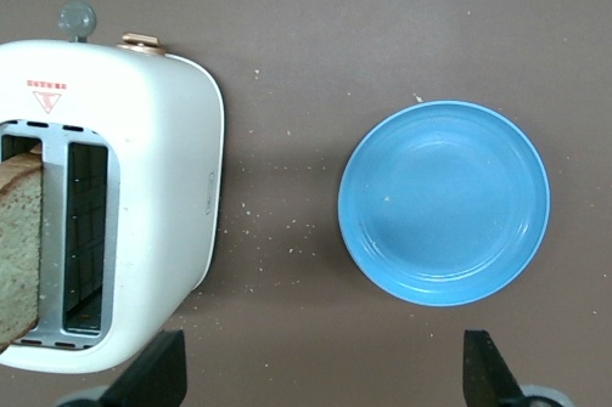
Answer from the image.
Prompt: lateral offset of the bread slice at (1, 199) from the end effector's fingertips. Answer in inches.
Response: left: 7.4 inches

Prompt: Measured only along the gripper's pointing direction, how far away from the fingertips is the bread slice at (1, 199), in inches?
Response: 3.9 inches

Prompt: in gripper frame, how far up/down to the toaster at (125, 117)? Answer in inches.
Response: up: 3.1 inches

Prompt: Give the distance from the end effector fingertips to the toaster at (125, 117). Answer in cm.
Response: 20.2 centimeters

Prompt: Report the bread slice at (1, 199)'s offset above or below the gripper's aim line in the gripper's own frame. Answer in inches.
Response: up: 1.3 inches

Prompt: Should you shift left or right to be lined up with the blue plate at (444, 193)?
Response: right

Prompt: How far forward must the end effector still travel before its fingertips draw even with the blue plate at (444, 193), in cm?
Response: 29.6 centimeters

